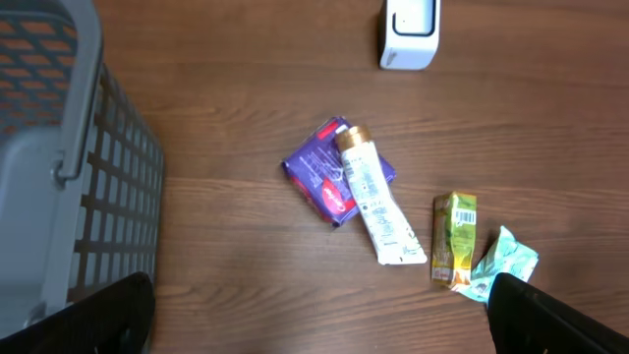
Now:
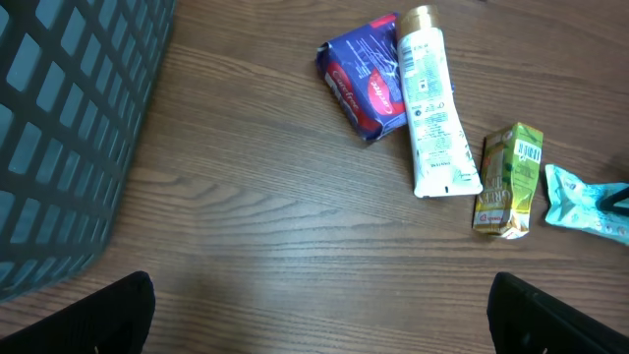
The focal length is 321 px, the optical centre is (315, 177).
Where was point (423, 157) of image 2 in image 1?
[377, 238]
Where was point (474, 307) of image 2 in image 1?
[440, 346]
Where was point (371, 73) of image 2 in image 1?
[323, 181]
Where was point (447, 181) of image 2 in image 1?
[399, 254]
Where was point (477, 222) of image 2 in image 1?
[433, 276]
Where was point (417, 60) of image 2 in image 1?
[356, 169]
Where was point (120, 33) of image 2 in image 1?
[130, 231]
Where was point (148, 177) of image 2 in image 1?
[169, 292]
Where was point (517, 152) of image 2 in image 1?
[454, 220]
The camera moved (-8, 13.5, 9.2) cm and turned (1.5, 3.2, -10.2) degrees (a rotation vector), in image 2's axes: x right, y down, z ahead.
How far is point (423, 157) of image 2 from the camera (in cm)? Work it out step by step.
Match in image 1: (377, 238)
Lens distortion: small
With the camera's turn undone = (377, 238) rotated by (-1.5, -3.2, 10.2) degrees = (347, 255)
Disparity in y = 255 − 157 = 98 px
Pixels from centre = 255 − 177 = 78 px
Depth = (focal length × move down − pixels from centre × move ahead) / disparity = (321 × 13.5 − 78 × 9.2) / 98 = (4333.5 − 717.6) / 98 = 3615.9 / 98 = 36.9 cm
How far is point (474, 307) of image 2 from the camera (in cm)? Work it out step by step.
Match in image 1: (440, 346)
Lens distortion: small
With the camera's turn undone = (440, 346) rotated by (-1.5, -3.2, 10.2) degrees = (389, 372)
Disparity in x = 389 − 474 = -85 px
Pixels from centre = 389 − 315 = 74 px
Depth = (focal length × move right − pixels from centre × move ahead) / disparity = (321 × (-8) − 74 × 9.2) / (-85) = (-2568 − 680.8) / (-85) = -3248.8 / (-85) = 38.2 cm
